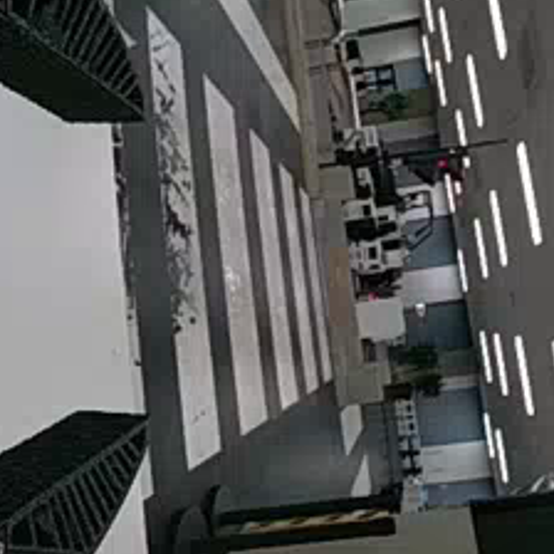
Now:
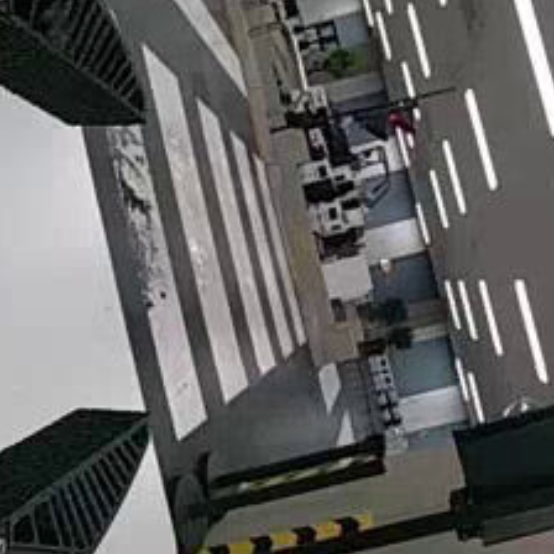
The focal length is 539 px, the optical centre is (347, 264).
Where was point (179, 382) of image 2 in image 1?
[197, 408]
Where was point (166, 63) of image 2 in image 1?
[224, 93]
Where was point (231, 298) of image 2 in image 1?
[260, 328]
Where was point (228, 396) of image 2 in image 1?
[246, 428]
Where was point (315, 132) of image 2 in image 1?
[363, 171]
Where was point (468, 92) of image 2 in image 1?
[520, 145]
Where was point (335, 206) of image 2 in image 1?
[375, 245]
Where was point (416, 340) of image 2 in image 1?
[445, 388]
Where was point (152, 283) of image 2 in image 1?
[183, 307]
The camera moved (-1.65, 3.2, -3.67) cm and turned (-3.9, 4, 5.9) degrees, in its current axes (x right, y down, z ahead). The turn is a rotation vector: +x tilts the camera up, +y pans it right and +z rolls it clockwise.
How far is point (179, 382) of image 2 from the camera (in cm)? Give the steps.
In image 1: (197, 408)
Lens distortion: small
With the camera's turn undone = (197, 408) rotated by (3.9, -4, -5.9) degrees = (172, 389)
Disparity in x = 172 - 179 = -7 px, too small to triangulate
Depth by eye: about 261.5 cm
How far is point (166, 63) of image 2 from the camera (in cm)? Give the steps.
In image 1: (224, 93)
Lens distortion: small
With the camera's turn undone = (224, 93) rotated by (3.9, -4, -5.9) degrees = (160, 64)
Disparity in x = 160 - 166 = -6 px, too small to triangulate
Depth by eye: about 366.2 cm
